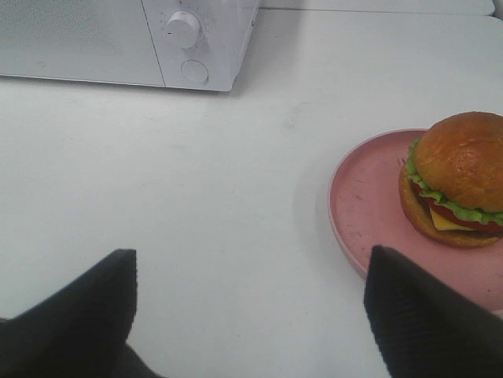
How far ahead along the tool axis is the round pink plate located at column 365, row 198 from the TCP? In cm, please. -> 27.2 cm
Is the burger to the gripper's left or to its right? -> Right
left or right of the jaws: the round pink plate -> Right
